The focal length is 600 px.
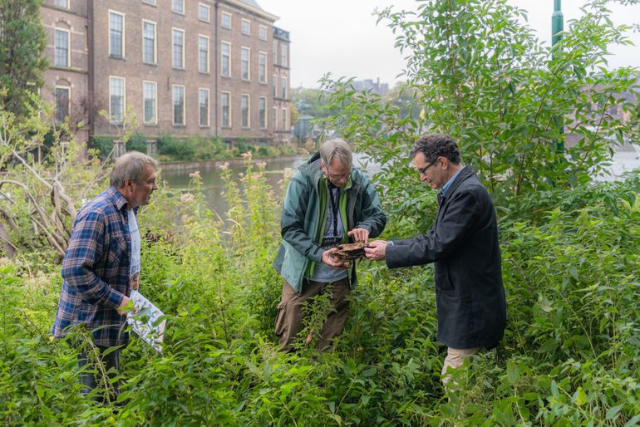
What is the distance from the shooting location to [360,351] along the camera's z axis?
369 cm

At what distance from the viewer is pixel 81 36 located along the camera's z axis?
3428cm

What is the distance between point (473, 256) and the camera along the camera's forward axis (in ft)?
9.93

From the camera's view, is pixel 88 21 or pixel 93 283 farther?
pixel 88 21

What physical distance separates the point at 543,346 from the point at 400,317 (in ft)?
3.33

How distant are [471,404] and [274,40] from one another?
57231 millimetres

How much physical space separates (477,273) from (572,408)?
45.1 inches

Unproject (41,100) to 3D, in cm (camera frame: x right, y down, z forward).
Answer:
(-392, -159, 853)

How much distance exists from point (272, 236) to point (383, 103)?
2375 mm

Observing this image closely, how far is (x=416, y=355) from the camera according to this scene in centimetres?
352

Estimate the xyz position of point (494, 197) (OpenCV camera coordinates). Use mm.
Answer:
(1291, -120, 4484)

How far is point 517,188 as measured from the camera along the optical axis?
184 inches

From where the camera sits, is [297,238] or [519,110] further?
[519,110]

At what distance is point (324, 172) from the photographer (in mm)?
3729

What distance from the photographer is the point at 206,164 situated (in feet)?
118

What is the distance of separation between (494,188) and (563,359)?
188 centimetres

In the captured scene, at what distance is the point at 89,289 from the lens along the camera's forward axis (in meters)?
3.07

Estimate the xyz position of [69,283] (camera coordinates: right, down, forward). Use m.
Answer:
(-1.28, 0.36, 3.08)

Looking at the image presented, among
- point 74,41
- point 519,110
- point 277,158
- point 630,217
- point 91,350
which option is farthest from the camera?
point 277,158

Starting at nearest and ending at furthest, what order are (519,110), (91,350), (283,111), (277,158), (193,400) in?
(193,400)
(91,350)
(519,110)
(277,158)
(283,111)

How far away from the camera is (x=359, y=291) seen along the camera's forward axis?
389 centimetres

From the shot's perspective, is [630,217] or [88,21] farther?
[88,21]

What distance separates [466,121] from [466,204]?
5.61ft
